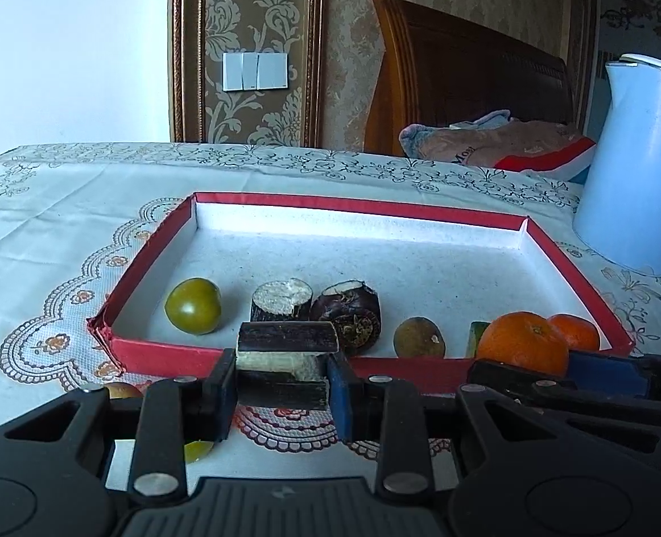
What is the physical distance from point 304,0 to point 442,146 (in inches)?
20.85

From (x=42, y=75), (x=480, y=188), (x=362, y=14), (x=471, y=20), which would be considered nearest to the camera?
(x=480, y=188)

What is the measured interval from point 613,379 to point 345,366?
0.384 feet

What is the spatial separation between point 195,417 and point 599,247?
474 mm

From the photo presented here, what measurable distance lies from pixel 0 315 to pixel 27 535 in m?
0.271

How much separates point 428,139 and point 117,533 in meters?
1.192

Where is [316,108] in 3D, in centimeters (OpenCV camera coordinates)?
(-3.1, -42.4, 107.6)

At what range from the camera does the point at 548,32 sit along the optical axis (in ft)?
6.528

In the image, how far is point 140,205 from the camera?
1.345ft

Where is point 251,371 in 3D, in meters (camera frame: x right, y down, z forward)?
(-0.025, 0.034, 0.135)

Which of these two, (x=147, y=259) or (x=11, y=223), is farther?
(x=11, y=223)

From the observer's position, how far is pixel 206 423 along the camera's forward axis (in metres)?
0.099

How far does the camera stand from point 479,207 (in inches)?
19.11

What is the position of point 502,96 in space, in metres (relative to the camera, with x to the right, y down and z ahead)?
(0.740, -0.710, 1.590)

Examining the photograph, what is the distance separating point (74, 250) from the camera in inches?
12.64

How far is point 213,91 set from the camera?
86.6 centimetres

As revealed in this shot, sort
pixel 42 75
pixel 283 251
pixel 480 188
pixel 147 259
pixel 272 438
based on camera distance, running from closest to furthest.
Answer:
pixel 272 438 < pixel 147 259 < pixel 283 251 < pixel 480 188 < pixel 42 75

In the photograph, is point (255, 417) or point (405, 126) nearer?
point (255, 417)

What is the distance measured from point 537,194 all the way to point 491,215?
0.825 ft

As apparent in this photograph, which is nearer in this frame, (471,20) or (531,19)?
(471,20)

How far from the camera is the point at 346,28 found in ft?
3.573

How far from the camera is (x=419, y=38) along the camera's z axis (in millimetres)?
1170

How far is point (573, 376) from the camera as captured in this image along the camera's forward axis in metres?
0.164
